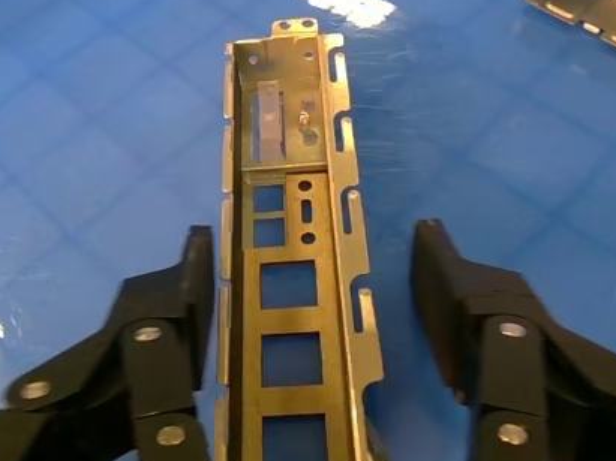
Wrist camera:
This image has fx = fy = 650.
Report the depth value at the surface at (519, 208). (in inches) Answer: Its depth is about 7.9 inches.
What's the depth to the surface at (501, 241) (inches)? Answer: Maybe 7.7 inches.
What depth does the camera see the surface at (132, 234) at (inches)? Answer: I'd estimate 8.1 inches.
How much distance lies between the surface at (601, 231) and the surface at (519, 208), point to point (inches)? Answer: Straight line: 0.9 inches.
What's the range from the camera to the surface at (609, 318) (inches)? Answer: 7.1 inches.
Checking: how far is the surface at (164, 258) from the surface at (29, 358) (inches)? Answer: roughly 1.9 inches
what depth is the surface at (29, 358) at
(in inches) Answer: 7.2 inches.
